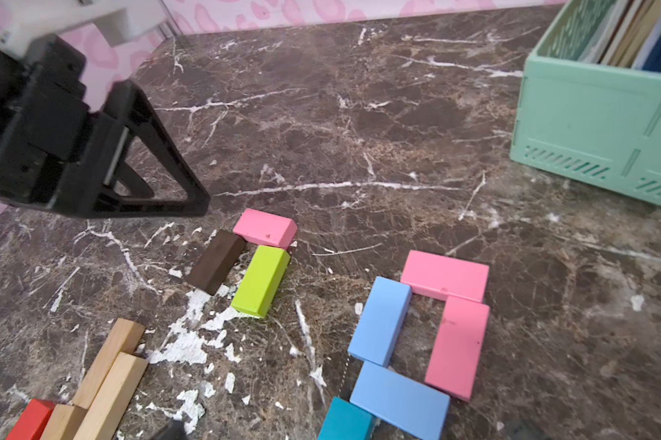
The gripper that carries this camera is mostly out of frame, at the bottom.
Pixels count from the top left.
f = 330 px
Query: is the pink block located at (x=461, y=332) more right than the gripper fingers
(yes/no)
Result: yes
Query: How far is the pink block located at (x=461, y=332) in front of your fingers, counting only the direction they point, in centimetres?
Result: 11.5 cm
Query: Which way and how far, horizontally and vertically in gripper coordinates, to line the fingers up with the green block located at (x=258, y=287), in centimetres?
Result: left 8.0 cm and down 6.7 cm
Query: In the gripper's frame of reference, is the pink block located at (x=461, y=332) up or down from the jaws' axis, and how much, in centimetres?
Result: down 5.7 cm
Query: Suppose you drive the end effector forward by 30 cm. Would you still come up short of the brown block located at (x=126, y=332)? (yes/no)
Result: no
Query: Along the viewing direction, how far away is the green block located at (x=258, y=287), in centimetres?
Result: 29.0 cm
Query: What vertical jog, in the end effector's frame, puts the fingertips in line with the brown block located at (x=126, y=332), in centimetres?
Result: down 11.2 cm
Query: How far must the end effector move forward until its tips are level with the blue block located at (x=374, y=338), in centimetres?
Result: 12.5 cm
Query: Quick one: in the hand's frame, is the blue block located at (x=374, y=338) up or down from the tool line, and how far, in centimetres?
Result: down 7.0 cm
